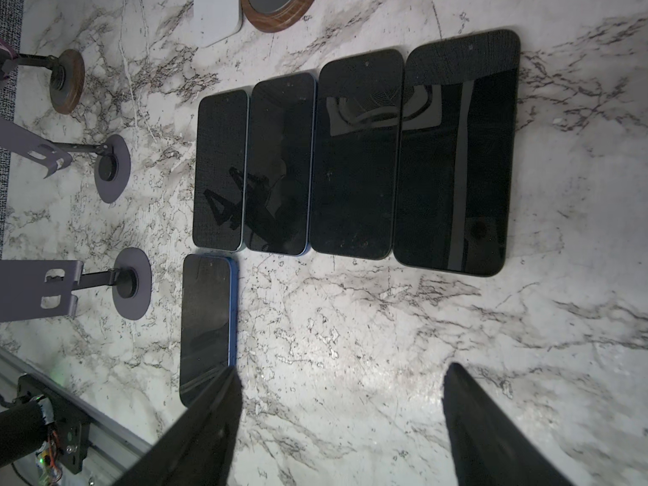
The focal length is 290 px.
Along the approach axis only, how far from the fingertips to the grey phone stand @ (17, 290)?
Still 0.16 metres.
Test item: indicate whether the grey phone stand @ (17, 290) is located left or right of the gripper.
Confirmed: left.
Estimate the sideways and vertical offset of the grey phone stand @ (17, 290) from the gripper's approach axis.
Move 0.31 metres left and 0.09 metres down.
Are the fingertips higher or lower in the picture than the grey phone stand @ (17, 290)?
The fingertips are lower in the picture.
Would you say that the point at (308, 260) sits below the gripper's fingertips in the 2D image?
No.
